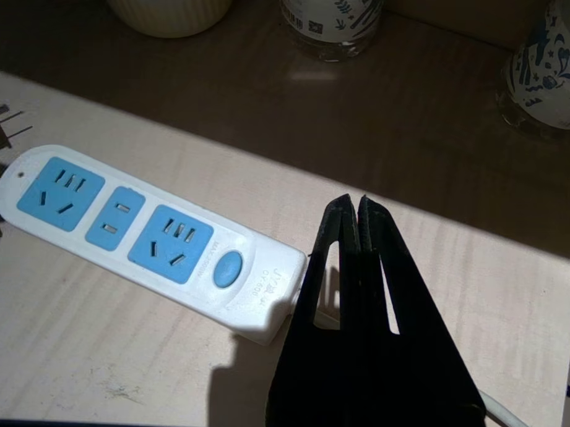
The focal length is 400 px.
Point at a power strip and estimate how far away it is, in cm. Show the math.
Position in the image: (219, 267)
Edge pixels: (128, 278), (170, 193)
Size in the image = √((170 - 128)² + (278 - 193)²) = 95 px
Physical size ≈ 5.4 cm
Distance = focal length × physical size / size in the image = 400 × 5.4 / 95 = 22.7 cm
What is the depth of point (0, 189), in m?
0.24
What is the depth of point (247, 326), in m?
0.22
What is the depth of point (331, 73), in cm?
29.2
